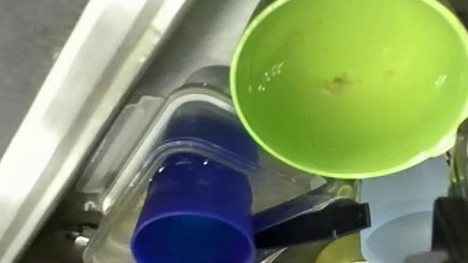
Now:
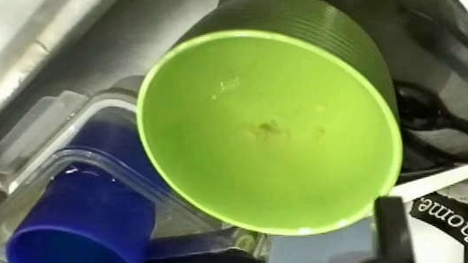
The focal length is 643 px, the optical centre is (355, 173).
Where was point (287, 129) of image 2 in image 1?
[359, 78]
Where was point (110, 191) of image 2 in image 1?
[207, 174]
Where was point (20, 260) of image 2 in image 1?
[145, 255]
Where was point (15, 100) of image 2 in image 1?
[132, 92]
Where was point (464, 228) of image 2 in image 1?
out of view
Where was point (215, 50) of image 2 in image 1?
[287, 14]
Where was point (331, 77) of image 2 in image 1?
[393, 17]
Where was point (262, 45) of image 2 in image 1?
out of view
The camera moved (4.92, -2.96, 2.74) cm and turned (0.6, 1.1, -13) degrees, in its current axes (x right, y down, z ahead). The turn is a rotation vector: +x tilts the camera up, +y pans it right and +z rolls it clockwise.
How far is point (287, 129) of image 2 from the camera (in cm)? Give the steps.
Match in image 1: (359, 78)
Lens distortion: small
With the camera's turn undone = (359, 78) rotated by (-0.6, -1.1, 13) degrees = (367, 87)
Disparity in x = 367 - 287 = 80 px
Pixels from centre = 367 - 355 = 12 px
Depth = (focal length * move right - pixels from centre * move ahead) / disparity = (643 * 4.92 - 12 * 2.74) / 80 = (3163.56 - 32.88) / 80 = 3130.68 / 80 = 39.1 cm
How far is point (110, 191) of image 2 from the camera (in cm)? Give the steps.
Match in image 1: (207, 174)
Lens distortion: small
With the camera's turn undone = (207, 174) rotated by (-0.6, -1.1, 13) degrees = (197, 146)
Disparity in x = 197 - 110 = 87 px
Pixels from centre = 197 - 355 = -158 px
Depth = (focal length * move right - pixels from centre * move ahead) / disparity = (643 * 4.92 - (-158) * 2.74) / 87 = (3163.56 - (-432.92)) / 87 = 3596.48 / 87 = 41.3 cm
